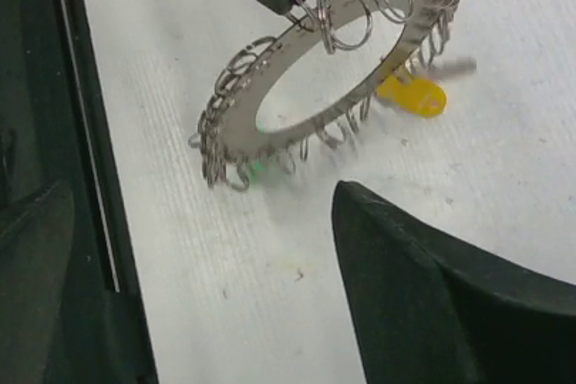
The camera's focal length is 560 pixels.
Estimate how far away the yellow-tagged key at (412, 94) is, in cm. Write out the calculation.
True size ≈ 2.3 cm
Opposite edges: (405, 110), (420, 77)
Apparent size = √((420 − 405)² + (110 − 77)²) = 36 px
Distance from the camera = focal length × true size / apparent size = 560 × 2.3 / 36 = 35.8 cm
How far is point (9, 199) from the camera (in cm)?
41.8
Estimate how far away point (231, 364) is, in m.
0.350
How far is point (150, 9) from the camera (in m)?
0.422
